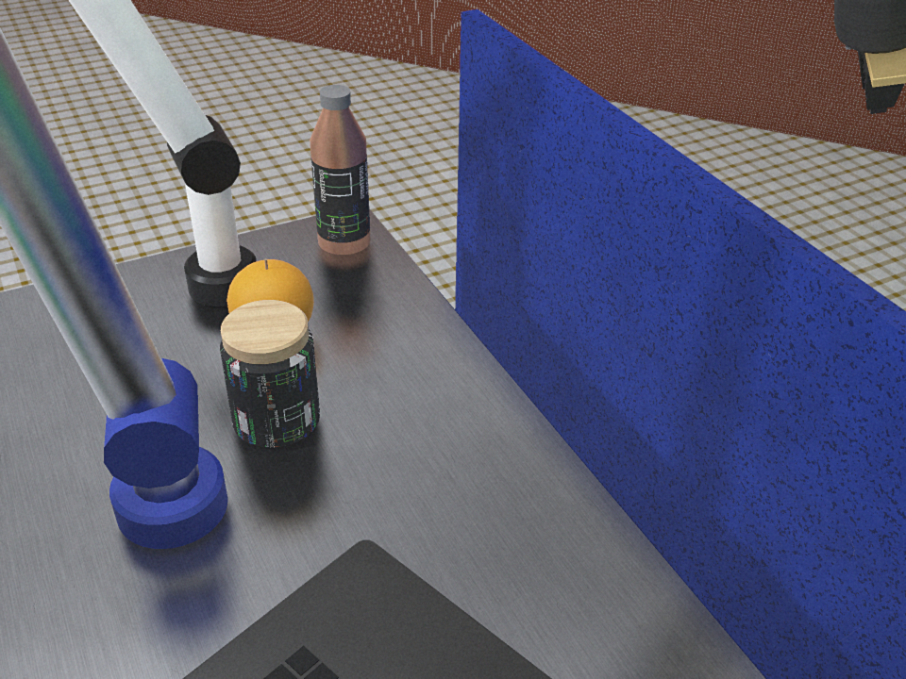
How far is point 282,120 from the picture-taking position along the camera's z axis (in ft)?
10.064

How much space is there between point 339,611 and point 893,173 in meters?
2.633

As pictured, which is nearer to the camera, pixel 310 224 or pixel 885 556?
pixel 885 556

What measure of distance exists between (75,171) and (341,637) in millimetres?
2434

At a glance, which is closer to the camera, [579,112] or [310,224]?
[579,112]

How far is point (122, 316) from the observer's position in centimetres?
64.7

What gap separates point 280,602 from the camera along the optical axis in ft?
2.318

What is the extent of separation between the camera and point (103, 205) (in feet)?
8.744

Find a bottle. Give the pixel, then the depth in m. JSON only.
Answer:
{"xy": [340, 175], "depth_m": 1.008}

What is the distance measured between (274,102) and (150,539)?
2603mm

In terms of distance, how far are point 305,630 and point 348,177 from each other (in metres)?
0.487

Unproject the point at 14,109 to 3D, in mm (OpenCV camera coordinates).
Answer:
(-240, -126, 549)

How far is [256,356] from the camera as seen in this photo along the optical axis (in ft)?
2.540

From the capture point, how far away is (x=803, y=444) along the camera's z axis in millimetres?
770

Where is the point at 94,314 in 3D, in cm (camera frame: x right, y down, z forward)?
(-22.6, -1.6, 63.2)

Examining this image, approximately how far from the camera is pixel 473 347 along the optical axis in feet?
3.111

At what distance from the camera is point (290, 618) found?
69.4 cm
